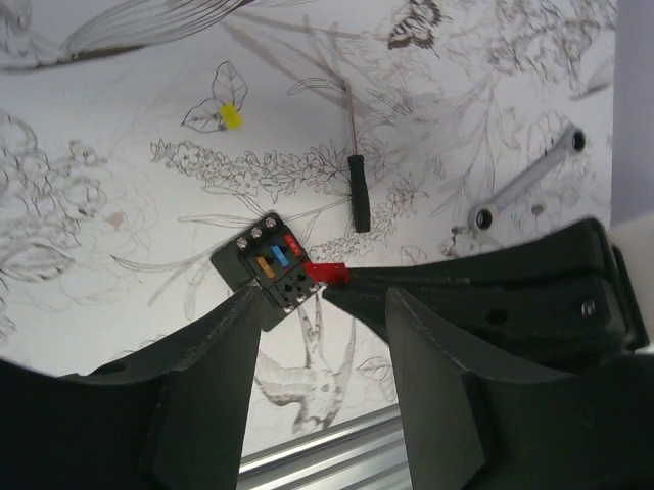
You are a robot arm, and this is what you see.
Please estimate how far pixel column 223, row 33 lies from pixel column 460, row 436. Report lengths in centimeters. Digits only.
34.8

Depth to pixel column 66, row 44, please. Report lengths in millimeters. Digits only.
278

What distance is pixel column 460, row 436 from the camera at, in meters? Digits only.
0.066

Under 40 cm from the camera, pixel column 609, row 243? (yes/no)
yes

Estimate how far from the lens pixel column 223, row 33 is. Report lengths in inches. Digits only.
12.8

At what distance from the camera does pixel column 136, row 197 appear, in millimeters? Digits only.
307

